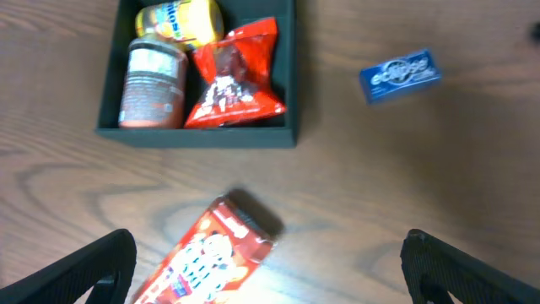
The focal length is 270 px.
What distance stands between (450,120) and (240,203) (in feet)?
0.836

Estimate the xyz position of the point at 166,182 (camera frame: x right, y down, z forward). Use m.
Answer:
(-0.122, 0.039, 0.332)

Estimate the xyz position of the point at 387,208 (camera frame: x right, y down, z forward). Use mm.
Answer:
(129, 62, 292)

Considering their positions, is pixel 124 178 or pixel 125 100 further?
pixel 124 178

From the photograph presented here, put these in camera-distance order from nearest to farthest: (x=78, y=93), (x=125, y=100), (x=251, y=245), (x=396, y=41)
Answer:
(x=251, y=245) → (x=125, y=100) → (x=396, y=41) → (x=78, y=93)

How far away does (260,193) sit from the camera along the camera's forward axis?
31.4cm

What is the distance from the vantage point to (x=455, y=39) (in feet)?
1.057

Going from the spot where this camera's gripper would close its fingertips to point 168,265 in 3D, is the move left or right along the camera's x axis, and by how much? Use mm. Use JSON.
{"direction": "left", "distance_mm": 98}

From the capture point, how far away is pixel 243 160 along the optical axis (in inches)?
12.78

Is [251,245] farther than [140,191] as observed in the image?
No

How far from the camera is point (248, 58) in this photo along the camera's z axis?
30.5 cm

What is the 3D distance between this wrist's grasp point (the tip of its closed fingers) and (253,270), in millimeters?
201

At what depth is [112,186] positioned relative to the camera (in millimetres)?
341

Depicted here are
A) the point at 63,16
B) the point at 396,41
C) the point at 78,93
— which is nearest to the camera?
the point at 396,41

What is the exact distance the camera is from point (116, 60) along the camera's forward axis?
0.296m

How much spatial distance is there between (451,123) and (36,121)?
531 mm

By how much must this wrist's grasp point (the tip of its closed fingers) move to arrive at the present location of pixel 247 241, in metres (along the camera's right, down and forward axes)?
(-0.019, 0.052, 0.167)

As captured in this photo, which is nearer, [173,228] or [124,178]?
[173,228]

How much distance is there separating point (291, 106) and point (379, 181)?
12.9 centimetres

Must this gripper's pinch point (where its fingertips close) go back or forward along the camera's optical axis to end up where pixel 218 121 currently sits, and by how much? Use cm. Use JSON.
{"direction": "forward", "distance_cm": 18.6}

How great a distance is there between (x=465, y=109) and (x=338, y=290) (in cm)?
24.2

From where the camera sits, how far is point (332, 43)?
1.123 feet

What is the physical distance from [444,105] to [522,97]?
8.1 centimetres

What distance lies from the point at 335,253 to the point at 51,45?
48.7cm

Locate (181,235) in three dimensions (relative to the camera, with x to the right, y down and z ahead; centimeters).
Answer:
(-9.9, 9.8, 31.5)

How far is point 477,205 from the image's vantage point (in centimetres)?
28.1

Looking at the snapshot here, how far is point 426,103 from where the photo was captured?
1.019 feet
